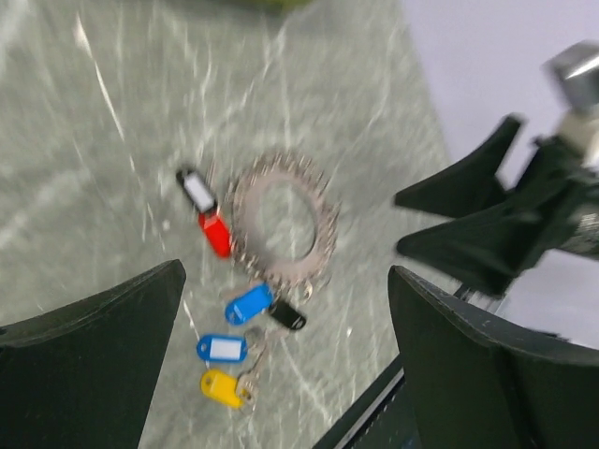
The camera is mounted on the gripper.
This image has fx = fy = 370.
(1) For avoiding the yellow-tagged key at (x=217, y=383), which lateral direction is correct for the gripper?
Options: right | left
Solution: right
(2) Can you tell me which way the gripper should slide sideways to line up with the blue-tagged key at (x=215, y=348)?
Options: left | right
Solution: left
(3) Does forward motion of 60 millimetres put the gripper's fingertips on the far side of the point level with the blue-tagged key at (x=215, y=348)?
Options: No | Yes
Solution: Yes
